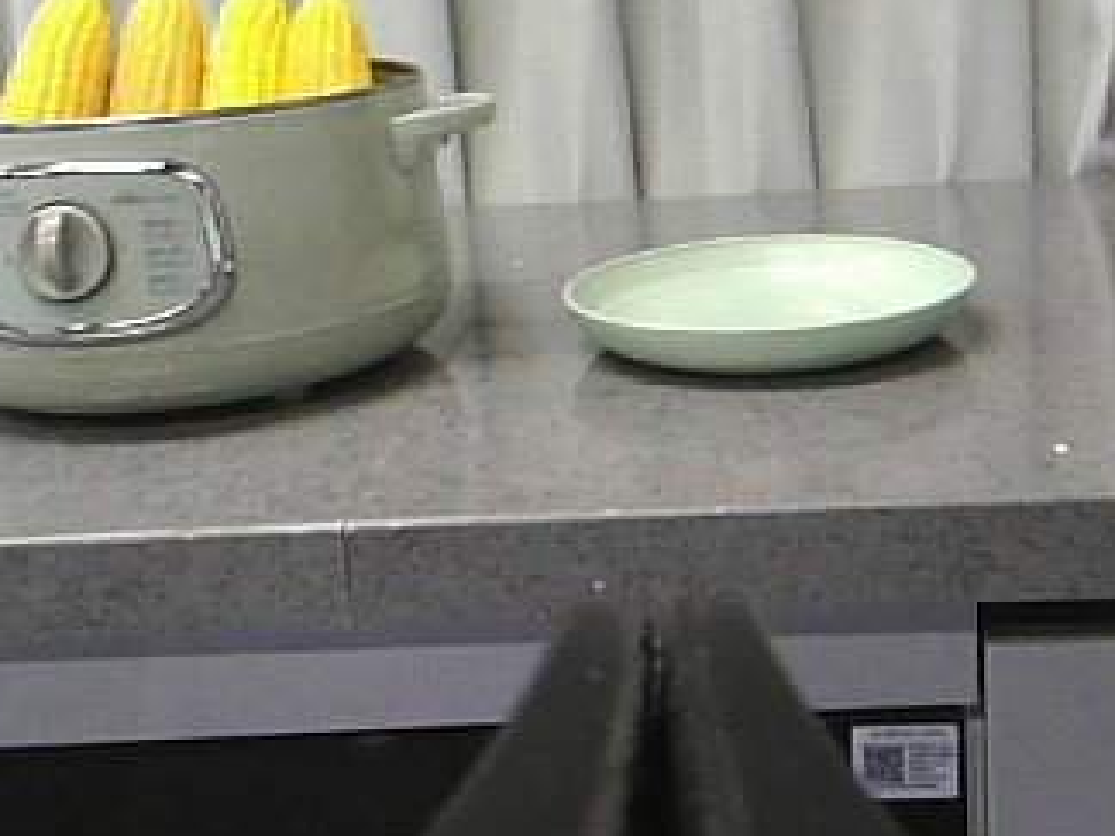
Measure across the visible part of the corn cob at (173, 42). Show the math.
Actual size ≈ 4.0 cm
Edge pixels: (122, 37), (204, 46)
Size in the image = √((204 - 122)² + (46 - 37)²) = 82 px
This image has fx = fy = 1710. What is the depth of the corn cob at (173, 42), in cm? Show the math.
Depth = focal length × actual size / size in the image = 1710 × 4.0 / 82 = 83.4 cm
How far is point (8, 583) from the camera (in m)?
0.619
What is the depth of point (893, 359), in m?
0.768
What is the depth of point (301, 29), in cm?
84.6
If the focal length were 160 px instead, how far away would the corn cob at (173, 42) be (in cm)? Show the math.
Depth = focal length × actual size / size in the image = 160 × 4.0 / 82 = 7.8 cm
